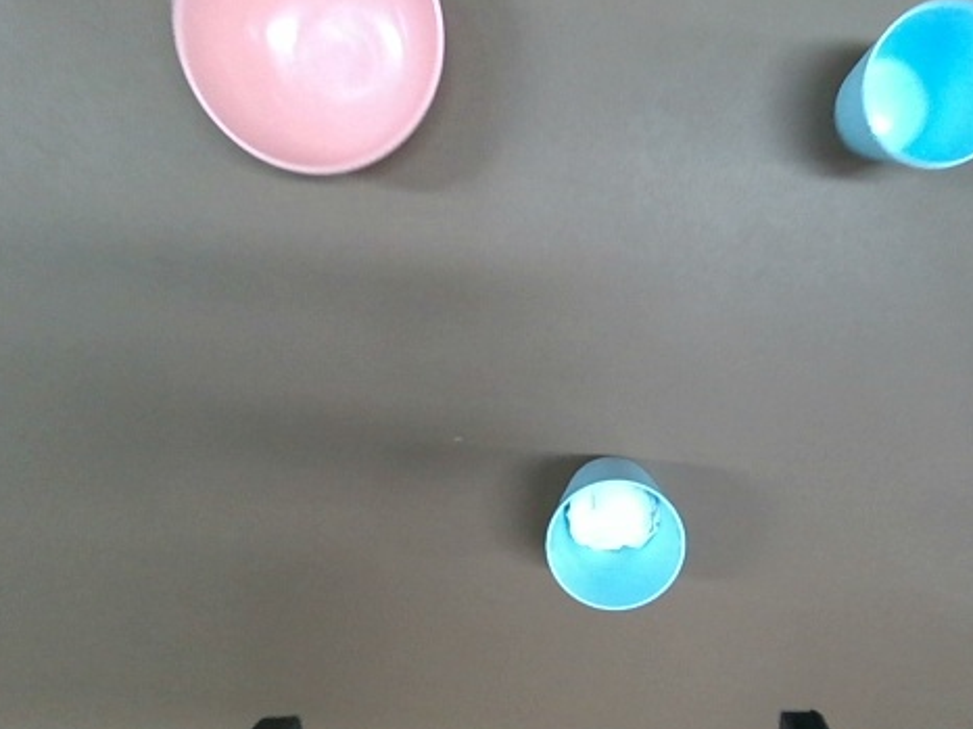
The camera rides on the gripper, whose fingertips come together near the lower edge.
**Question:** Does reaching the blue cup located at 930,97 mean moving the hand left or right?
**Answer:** Going by the photo, right.

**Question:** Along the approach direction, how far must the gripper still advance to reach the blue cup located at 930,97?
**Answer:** About 31.5 centimetres along the axis.

